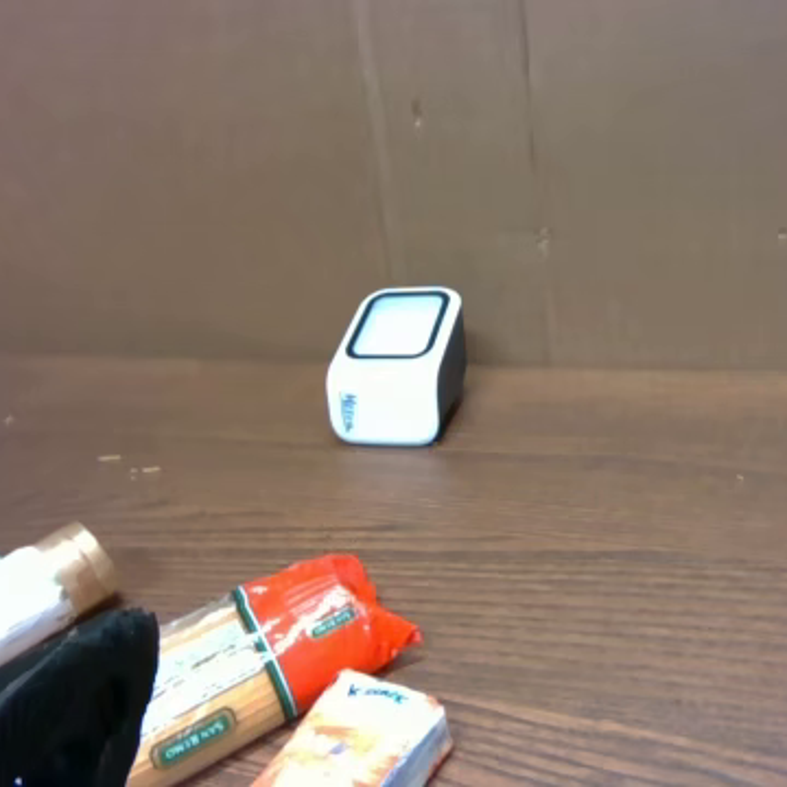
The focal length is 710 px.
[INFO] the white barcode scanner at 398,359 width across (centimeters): 10.6
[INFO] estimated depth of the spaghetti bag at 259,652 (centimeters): 31.3
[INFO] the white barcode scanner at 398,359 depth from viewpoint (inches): 21.2
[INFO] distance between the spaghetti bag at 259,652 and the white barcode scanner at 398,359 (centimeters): 26.7
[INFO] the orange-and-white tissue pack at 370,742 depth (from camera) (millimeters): 271
